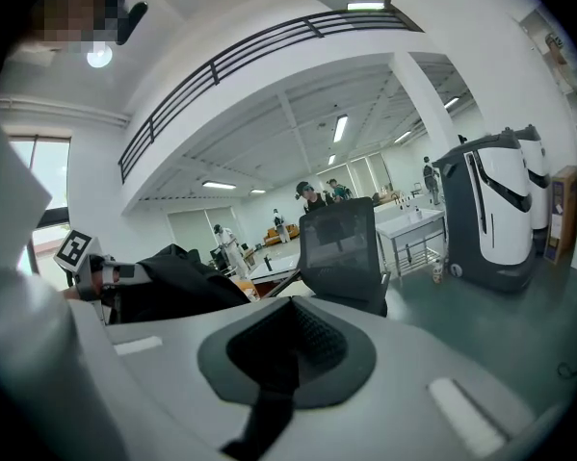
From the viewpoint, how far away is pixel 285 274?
1516mm

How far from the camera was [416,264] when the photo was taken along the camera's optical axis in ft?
4.426

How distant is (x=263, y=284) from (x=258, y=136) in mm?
2569

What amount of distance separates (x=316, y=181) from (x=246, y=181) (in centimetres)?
281.1

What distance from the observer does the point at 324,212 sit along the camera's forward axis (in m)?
0.783

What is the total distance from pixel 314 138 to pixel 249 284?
3565 mm

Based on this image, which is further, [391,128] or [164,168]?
[391,128]

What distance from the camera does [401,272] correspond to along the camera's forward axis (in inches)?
52.88

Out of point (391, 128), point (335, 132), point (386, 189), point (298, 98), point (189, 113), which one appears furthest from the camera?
point (386, 189)

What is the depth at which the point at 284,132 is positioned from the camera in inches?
96.21

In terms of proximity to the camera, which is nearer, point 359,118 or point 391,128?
point 359,118

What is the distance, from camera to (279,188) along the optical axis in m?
6.145

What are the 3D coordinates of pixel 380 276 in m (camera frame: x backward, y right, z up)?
(-0.526, 0.375, -0.193)

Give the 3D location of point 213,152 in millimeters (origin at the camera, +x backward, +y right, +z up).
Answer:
(-2386, -1426, 1465)

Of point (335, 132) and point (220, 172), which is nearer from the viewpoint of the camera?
point (335, 132)

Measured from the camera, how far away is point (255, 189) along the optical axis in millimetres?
5495

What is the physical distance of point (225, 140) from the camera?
7.143 feet

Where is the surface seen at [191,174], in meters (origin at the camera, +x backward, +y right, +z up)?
(-2.813, -2.190, 1.242)

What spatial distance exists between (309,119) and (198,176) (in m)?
2.779

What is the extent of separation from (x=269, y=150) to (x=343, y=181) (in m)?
3.487

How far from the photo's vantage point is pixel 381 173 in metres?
4.953

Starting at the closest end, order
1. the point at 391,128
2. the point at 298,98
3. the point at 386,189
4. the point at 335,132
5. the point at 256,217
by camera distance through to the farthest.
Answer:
the point at 298,98, the point at 335,132, the point at 391,128, the point at 386,189, the point at 256,217

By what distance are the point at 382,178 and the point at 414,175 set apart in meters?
1.462
